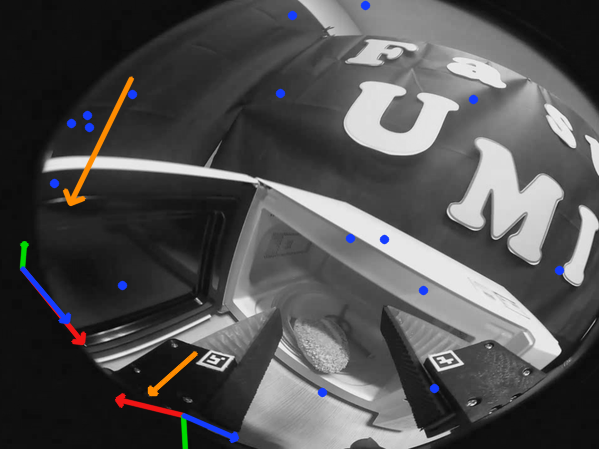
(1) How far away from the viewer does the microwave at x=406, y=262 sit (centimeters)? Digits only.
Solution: 14.0
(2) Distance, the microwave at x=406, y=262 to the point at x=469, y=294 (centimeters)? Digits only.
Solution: 6.5
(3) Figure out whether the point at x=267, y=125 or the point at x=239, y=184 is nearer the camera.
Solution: point at x=239, y=184
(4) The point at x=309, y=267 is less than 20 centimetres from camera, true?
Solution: No
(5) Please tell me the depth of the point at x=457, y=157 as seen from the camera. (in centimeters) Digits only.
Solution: 38.3
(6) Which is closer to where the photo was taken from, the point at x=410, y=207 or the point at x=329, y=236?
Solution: point at x=329, y=236
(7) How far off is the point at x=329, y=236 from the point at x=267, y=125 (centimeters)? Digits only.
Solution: 67.3
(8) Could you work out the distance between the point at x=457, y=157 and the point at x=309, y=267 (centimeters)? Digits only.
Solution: 50.8
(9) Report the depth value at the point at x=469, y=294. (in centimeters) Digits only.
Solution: 10.5
